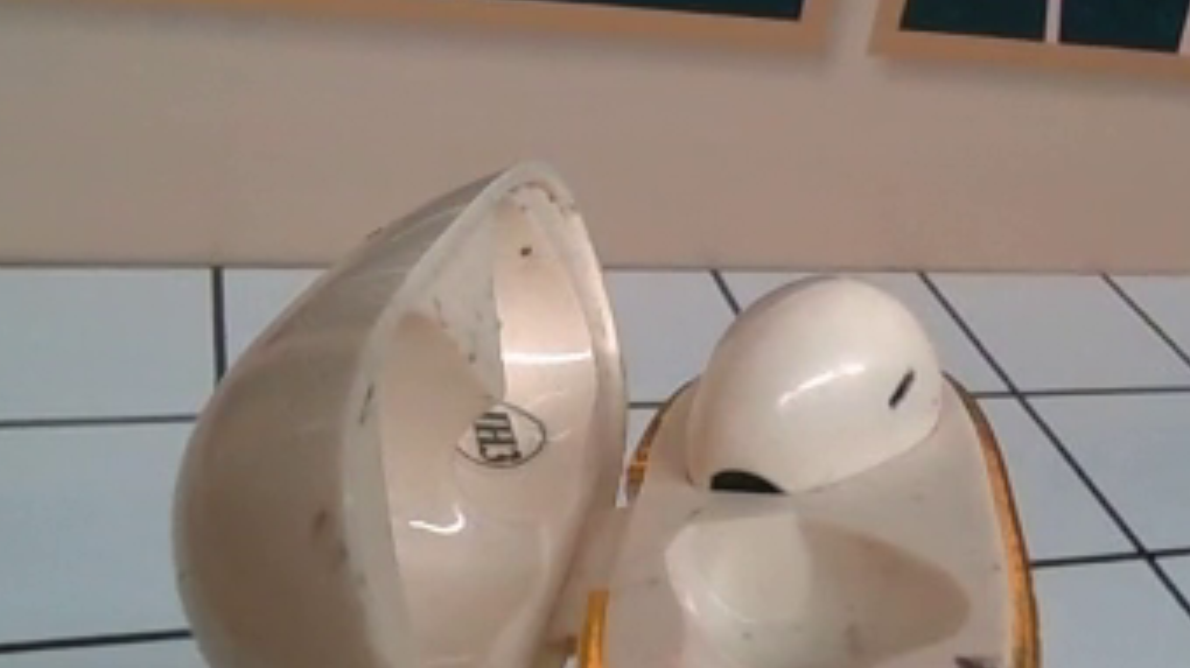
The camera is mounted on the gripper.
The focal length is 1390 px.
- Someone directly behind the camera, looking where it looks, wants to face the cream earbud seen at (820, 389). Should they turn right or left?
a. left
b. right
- b.
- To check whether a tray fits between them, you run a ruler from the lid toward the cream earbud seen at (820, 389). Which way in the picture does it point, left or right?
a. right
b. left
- a.
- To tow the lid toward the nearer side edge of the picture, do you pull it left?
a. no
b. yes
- b.
